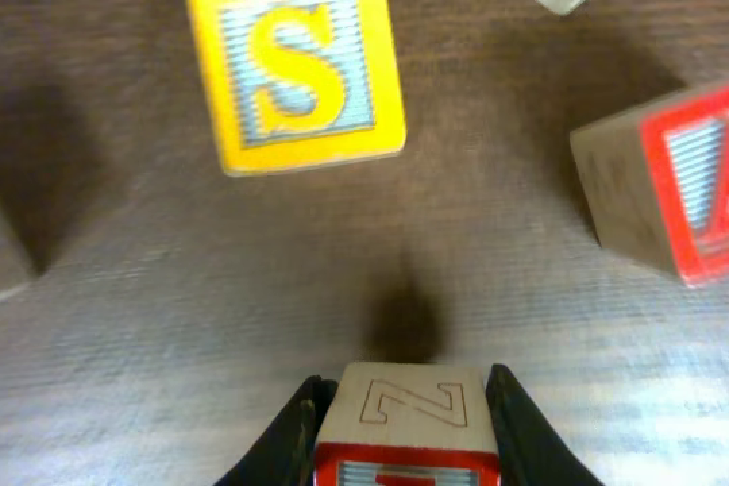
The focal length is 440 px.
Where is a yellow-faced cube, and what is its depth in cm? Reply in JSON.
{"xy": [296, 81], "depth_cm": 7.1}
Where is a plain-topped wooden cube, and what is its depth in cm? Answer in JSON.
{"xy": [404, 404], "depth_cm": 8.2}
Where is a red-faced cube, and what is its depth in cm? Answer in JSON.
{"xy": [721, 170], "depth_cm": 7.3}
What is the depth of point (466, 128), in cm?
10.2
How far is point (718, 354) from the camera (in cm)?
11.0
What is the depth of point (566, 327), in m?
0.11
